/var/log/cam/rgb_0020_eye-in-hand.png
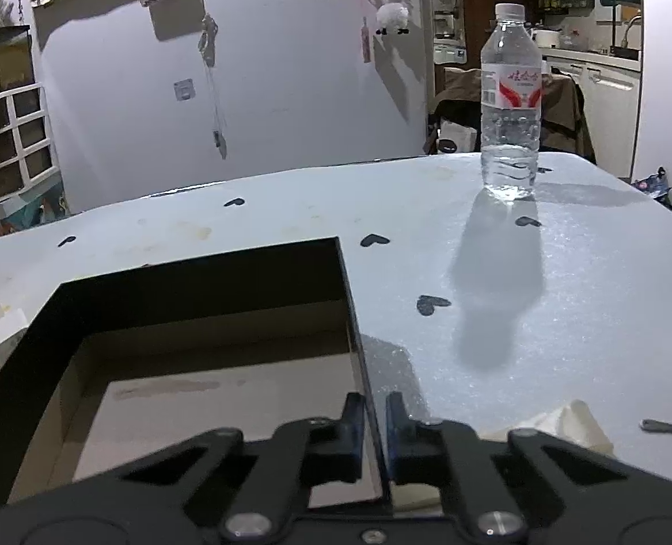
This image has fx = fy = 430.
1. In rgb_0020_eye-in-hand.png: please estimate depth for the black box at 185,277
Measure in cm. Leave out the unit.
25.8
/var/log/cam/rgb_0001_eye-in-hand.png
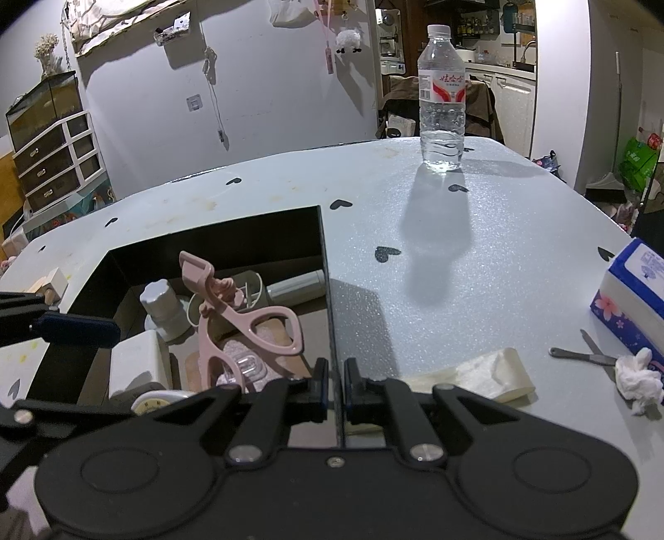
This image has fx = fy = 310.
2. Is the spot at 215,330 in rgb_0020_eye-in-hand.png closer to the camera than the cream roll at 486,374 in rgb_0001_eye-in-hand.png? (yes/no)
no
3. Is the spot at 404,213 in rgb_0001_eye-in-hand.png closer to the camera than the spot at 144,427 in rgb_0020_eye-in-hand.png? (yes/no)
no
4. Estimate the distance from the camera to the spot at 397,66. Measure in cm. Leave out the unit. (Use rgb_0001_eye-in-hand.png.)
280.8
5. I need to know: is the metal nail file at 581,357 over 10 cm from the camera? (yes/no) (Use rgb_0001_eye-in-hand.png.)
yes
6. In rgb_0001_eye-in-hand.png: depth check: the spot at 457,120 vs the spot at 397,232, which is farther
spot at 457,120
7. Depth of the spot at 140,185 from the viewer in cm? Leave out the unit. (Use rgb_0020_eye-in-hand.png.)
116.7
